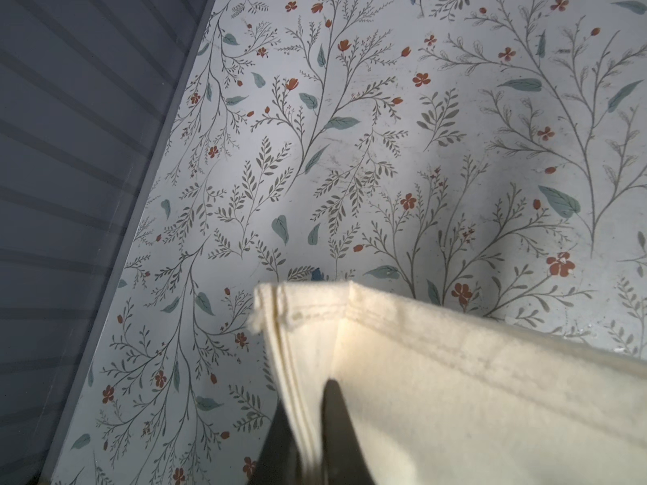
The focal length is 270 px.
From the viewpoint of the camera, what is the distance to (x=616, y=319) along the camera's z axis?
8.43 inches

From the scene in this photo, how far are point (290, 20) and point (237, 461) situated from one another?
19.06 inches

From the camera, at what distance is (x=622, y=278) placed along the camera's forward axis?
0.717 feet

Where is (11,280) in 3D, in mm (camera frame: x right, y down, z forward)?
(-332, 38, 270)

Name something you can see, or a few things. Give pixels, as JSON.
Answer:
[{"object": "hem", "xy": [467, 343]}]

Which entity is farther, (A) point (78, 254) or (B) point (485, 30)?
(A) point (78, 254)

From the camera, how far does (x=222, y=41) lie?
0.38m

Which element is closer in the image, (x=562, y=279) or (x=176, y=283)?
(x=562, y=279)

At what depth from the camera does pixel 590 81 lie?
0.25m

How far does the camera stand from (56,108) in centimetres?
28.1

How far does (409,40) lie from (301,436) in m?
0.36

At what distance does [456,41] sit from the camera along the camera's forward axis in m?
0.29

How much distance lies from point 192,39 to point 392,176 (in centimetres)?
40.3

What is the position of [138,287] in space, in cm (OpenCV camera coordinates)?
(-23.1, 5.3, 32.6)

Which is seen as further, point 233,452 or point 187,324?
point 187,324

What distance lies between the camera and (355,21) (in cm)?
33.2

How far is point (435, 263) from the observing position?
25.1 cm

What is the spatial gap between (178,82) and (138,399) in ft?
1.38
